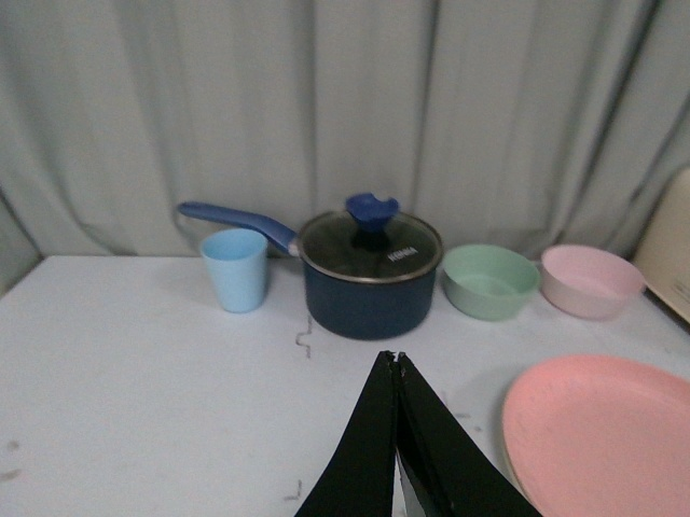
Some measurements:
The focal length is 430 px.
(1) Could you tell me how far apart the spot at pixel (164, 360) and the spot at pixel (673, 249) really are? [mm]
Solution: 622 mm
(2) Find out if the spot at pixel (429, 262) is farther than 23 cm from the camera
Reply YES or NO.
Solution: YES
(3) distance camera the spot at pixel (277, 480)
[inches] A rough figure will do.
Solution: 14 in
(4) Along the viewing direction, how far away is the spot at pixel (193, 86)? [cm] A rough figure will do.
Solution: 47 cm
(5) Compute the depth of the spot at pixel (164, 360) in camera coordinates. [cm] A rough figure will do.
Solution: 47 cm
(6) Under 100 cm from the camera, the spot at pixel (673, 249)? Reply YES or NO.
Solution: YES
